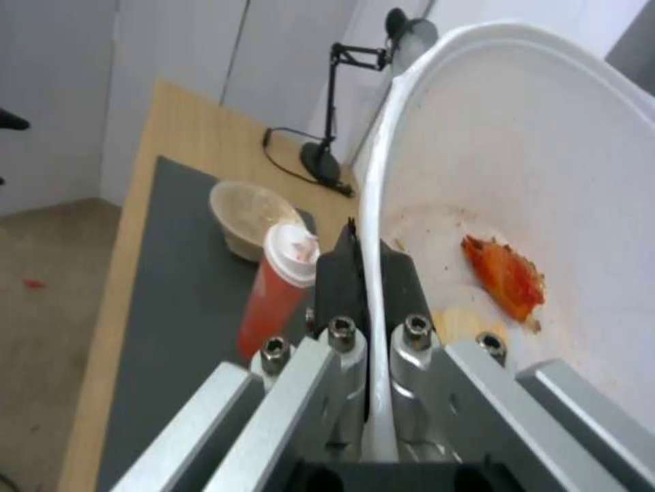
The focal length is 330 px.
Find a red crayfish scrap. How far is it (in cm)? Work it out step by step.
Position in the image: (505, 273)
Edges: (489, 295), (526, 258)
Span in pixels = sqrt((526 - 489)^2 + (295 - 258)^2) = 52 px
Physical span ≈ 3.5 cm
Distance from the camera = focal length * physical span / span in pixels = 330 * 3.5 / 52 = 22.2 cm
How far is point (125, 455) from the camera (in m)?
0.406
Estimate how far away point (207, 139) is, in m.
0.872
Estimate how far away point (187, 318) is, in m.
0.553
